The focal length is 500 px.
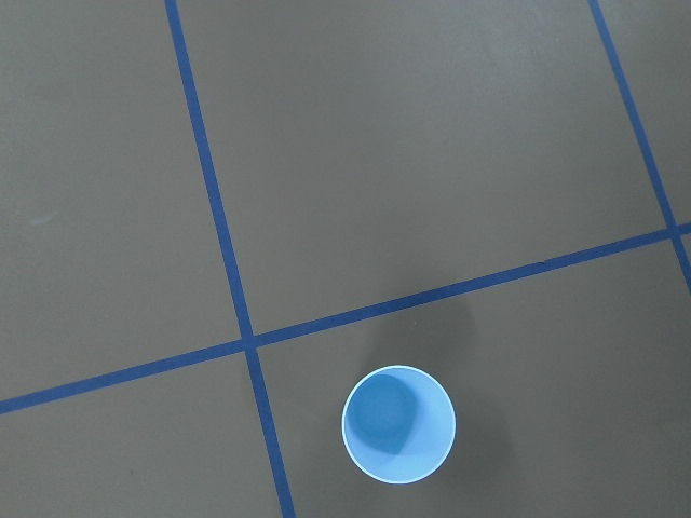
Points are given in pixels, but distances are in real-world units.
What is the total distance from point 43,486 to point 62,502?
0.75 inches

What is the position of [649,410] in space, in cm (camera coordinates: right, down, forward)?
(26.2, 12.9, 43.1)

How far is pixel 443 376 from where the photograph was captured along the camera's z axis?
42.1cm

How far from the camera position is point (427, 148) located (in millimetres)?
442

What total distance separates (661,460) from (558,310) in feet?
0.506

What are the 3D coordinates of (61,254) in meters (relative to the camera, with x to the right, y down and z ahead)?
(-0.231, -0.006, 0.406)

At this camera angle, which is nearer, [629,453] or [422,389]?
[422,389]

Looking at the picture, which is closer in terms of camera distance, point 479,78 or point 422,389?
point 422,389

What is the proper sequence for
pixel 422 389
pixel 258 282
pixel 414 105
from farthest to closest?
pixel 414 105 → pixel 258 282 → pixel 422 389

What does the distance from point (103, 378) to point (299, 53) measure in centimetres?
31.9

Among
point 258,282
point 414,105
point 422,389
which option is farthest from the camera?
point 414,105

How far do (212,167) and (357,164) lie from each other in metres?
0.124

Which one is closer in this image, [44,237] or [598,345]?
[44,237]

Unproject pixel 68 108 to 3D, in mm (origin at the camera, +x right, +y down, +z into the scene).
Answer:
(-233, -129, 420)

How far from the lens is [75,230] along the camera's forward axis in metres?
0.409

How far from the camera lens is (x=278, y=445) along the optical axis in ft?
1.321

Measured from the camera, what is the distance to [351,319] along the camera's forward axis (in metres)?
0.418

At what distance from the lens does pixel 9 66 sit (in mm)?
420

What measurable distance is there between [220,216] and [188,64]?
0.450 ft

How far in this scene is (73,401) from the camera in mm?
394

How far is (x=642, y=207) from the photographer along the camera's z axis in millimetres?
452

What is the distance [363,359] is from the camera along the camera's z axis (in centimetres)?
41.7

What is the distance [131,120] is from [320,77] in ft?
0.543
